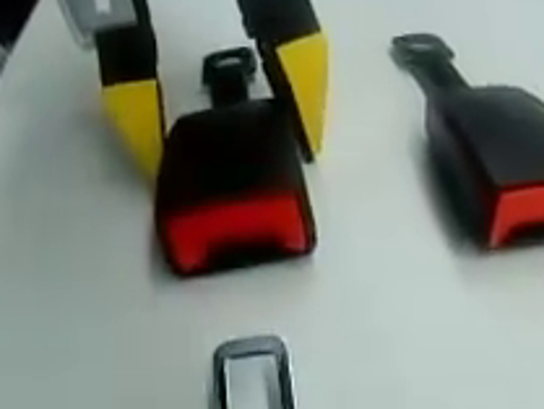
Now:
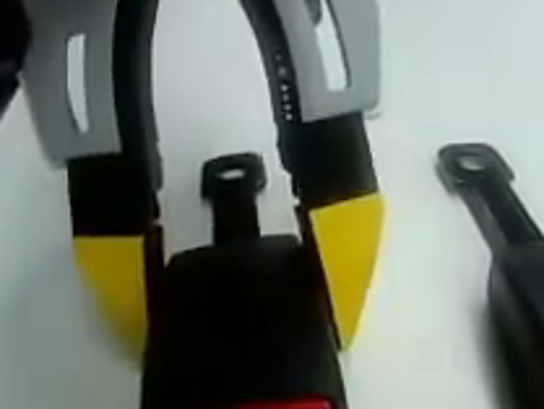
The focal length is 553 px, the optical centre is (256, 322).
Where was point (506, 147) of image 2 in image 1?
[448, 37]
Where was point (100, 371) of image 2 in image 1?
[115, 201]
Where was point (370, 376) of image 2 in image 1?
[335, 195]
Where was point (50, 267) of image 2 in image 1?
[69, 141]
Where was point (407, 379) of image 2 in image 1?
[361, 190]
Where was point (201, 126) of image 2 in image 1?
[193, 35]
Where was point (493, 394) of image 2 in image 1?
[431, 199]
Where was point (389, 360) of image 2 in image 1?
[346, 179]
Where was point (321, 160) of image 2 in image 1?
[284, 26]
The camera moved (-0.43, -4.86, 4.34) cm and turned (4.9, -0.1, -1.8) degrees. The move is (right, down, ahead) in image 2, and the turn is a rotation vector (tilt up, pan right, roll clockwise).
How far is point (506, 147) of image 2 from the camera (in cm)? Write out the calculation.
In image 1: (448, 37)
Lens distortion: too large to triangulate
Estimated depth ≈ 23.9 cm
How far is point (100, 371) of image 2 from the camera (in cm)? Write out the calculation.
In image 1: (115, 201)
Lens distortion: too large to triangulate
Estimated depth ≈ 18.1 cm
